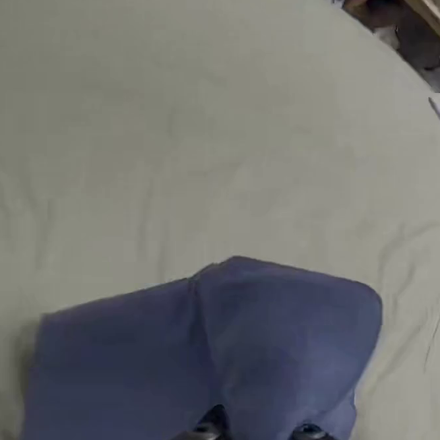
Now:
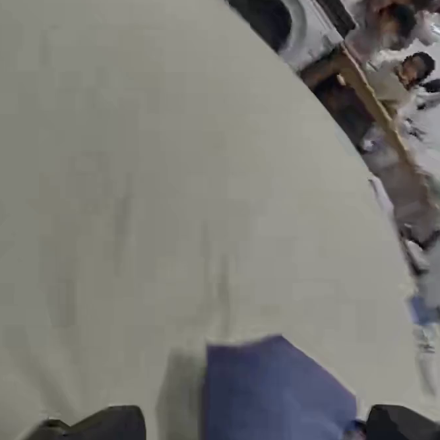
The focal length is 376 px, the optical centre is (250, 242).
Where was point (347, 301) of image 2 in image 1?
[362, 249]
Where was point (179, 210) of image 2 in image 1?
[111, 198]
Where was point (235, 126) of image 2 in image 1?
[209, 84]
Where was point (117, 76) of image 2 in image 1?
[49, 81]
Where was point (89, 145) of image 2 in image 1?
[13, 162]
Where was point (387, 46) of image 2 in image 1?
out of view
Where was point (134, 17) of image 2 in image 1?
[81, 6]
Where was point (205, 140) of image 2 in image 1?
[160, 111]
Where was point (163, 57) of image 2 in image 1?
[113, 37]
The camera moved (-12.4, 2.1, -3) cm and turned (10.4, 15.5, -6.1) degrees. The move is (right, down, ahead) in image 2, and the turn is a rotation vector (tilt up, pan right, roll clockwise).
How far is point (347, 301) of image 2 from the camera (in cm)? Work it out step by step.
Same point in image 1: (362, 249)
Lens distortion: small
Without the rotation = (362, 249) rotated by (-10.4, -15.5, 6.1) degrees = (253, 323)
Disparity in x = 253 - 347 = -94 px
Pixels from centre = 253 - 250 = 3 px
Depth = (focal length * move right - pixels from centre * move ahead) / disparity = (376 * (-12.4) - 3 * (-3)) / (-94) = (-4662.4 - (-9)) / (-94) = -4653.4 / (-94) = 49.5 cm
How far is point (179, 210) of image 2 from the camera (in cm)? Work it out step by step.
Same point in image 1: (111, 198)
Lens distortion: too large to triangulate
Estimated depth ~ 27.2 cm
